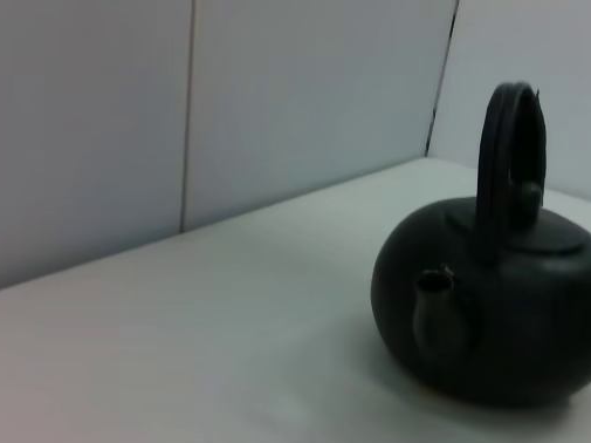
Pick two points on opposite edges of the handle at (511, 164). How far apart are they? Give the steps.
Physical span ≈ 7.4 cm
Edges: (507, 237), (517, 84)
Span in the image = √((517 - 507)² + (237 - 84)²) = 153 px
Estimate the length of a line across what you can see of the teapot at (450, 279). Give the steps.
Physical span ≈ 11.4 cm
Edges: (374, 315), (574, 223)
Span in the image = √((574 - 374)² + (315 - 223)²) = 220 px
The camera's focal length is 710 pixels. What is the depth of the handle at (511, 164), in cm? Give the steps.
Depth = focal length · physical span / span in the image = 710 · 7.4 / 153 = 34.3 cm
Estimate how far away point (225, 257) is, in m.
0.500
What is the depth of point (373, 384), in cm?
37.5
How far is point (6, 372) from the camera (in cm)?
34.2
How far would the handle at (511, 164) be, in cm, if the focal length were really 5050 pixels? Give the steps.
Depth = focal length · physical span / span in the image = 5050 · 7.4 / 153 = 244.2 cm
